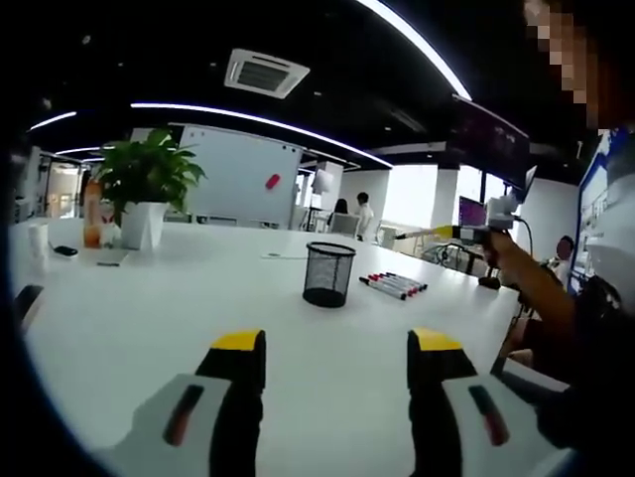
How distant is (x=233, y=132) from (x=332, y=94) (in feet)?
7.77

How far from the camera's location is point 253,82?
204.4cm

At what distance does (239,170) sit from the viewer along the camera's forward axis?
1262mm

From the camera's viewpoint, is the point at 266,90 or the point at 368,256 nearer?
the point at 368,256

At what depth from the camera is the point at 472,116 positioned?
727 mm

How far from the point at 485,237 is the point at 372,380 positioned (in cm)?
35.7

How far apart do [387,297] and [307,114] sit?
410.1cm

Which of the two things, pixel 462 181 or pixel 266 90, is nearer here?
pixel 266 90

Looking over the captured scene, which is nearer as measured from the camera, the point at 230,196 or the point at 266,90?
the point at 230,196

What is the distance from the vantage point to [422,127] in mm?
3405

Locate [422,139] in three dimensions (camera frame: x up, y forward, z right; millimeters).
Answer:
(2273, 3988, 2054)

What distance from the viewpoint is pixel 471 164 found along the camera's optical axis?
31.84 inches

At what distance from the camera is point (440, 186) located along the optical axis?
4.46 metres

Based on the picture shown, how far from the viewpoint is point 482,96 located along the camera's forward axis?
1.60 metres

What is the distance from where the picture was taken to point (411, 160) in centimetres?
487.5

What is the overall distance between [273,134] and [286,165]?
4008 millimetres

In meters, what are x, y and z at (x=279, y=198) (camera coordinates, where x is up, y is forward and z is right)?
(0.307, 1.452, -0.367)

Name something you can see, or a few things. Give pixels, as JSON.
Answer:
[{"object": "phone", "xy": [65, 250]}, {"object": "potted plant", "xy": [149, 189]}, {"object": "bottle", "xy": [92, 217]}, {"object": "black mesh pen holder", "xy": [328, 274]}, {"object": "white table", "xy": [149, 318]}]
